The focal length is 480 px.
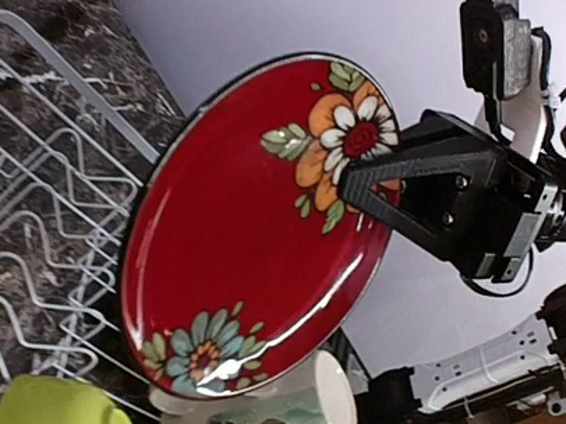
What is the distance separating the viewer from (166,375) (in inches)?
6.93

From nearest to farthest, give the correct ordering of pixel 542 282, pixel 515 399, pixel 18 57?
1. pixel 18 57
2. pixel 542 282
3. pixel 515 399

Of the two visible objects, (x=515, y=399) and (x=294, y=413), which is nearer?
(x=294, y=413)

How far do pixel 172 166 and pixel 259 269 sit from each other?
0.267 ft

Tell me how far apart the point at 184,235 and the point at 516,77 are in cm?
18.2

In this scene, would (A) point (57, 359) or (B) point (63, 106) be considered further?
(B) point (63, 106)

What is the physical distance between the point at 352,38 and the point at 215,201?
586mm

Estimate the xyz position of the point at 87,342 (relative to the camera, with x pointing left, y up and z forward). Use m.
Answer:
(0.157, -0.107, 0.357)

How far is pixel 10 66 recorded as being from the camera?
1.335 feet

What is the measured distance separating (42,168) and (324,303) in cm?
29.8

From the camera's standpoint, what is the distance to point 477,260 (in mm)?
238

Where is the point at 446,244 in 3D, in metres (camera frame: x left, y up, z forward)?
(-0.086, -0.017, 0.242)

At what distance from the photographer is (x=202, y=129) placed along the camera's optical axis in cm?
14.7

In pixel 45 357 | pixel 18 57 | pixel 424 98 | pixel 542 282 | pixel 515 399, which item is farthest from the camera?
pixel 515 399

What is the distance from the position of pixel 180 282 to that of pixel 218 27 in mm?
633

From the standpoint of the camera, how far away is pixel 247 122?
16.4 cm

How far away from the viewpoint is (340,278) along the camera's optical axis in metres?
0.244

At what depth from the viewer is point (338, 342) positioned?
0.825 metres

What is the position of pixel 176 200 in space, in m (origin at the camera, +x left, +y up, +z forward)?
(0.034, 0.004, 0.150)

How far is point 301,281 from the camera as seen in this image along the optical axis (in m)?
0.230

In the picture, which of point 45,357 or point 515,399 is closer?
point 45,357

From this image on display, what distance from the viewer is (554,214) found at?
0.262 metres

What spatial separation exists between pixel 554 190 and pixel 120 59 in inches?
22.03
